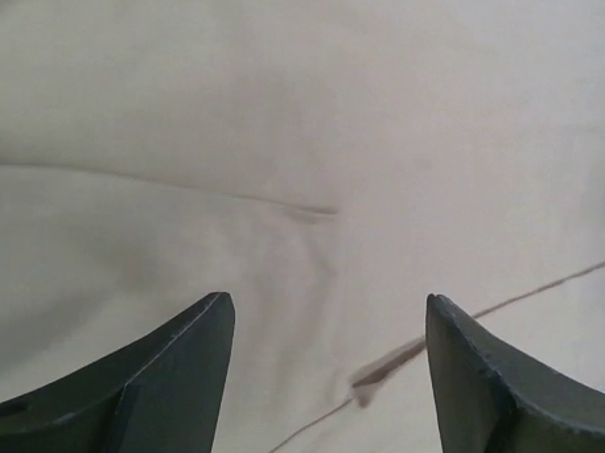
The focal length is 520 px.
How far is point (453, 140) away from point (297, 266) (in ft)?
0.38

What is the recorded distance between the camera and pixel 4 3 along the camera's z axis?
0.612 ft

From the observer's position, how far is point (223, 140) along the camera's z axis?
227 millimetres

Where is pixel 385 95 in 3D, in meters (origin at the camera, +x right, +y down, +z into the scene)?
(0.042, -0.067, 0.260)

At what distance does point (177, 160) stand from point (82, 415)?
159 mm

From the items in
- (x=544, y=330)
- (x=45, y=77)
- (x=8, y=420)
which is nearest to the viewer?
(x=8, y=420)

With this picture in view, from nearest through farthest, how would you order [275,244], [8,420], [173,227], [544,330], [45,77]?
1. [8,420]
2. [45,77]
3. [173,227]
4. [275,244]
5. [544,330]

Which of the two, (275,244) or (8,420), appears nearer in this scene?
(8,420)

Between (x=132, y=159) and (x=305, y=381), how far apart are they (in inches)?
5.33

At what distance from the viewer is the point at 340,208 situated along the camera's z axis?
0.844ft

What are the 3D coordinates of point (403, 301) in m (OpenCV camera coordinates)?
(0.057, 0.042, 0.284)

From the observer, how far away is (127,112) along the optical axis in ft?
0.69

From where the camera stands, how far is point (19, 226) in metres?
0.20

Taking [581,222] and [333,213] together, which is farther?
[581,222]

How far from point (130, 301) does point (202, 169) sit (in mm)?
62

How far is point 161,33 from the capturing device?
0.688 ft

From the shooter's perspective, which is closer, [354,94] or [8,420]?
[8,420]

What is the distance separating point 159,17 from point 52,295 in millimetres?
116

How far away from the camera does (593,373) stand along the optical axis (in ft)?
1.24

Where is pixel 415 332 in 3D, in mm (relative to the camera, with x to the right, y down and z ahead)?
(65, 61, 291)

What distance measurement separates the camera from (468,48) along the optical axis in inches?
11.01

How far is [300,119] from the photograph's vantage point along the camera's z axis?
241 millimetres

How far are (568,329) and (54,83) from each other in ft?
1.15
